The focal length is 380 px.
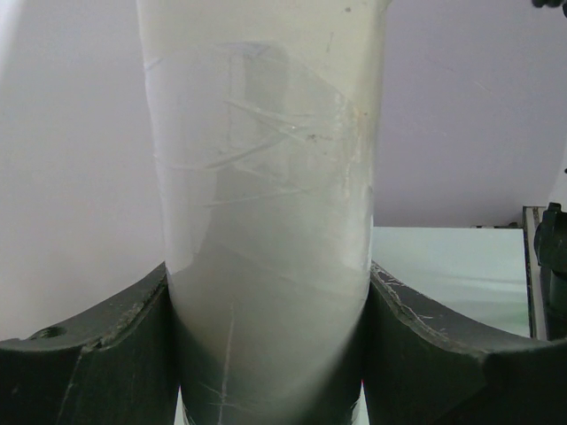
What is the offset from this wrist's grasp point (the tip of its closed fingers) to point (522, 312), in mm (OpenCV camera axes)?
(313, 112, 342)

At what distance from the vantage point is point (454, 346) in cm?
6.4

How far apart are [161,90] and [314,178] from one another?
38 millimetres

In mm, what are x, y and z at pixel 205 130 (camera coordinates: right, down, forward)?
(-16, -17, 79)

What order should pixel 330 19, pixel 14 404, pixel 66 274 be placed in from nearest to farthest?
1. pixel 14 404
2. pixel 330 19
3. pixel 66 274

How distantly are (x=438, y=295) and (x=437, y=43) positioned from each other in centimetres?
43.6

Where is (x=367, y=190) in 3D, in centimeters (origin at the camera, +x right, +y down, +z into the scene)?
(2.1, -0.5, 9.4)

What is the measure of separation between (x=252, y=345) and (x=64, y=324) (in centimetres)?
4.2

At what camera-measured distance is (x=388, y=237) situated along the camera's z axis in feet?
2.43

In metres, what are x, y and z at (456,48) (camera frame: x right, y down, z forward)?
(0.300, -0.285, 0.658)

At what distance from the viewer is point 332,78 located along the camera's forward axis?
0.259 ft

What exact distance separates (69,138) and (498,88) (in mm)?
779

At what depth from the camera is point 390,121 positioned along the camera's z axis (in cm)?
76.3

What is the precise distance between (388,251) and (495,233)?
0.627 feet

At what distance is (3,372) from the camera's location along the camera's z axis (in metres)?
0.05

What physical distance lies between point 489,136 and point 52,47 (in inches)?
32.01

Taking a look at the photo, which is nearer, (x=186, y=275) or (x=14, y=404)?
(x=14, y=404)

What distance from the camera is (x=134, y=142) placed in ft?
2.75

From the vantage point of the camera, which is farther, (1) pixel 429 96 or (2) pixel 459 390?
(1) pixel 429 96

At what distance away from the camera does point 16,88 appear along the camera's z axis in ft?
2.07

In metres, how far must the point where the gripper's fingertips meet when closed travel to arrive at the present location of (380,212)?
0.74

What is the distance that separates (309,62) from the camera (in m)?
0.08

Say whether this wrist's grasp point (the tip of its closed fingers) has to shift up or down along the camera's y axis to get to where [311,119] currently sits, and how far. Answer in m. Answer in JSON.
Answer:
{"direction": "up", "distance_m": 0.038}

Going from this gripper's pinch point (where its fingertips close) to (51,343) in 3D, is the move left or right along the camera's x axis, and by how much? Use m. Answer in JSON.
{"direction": "left", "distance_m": 0.036}

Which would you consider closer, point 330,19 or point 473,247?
point 330,19

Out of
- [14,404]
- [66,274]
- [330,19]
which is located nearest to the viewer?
[14,404]

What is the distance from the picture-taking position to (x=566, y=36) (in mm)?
588
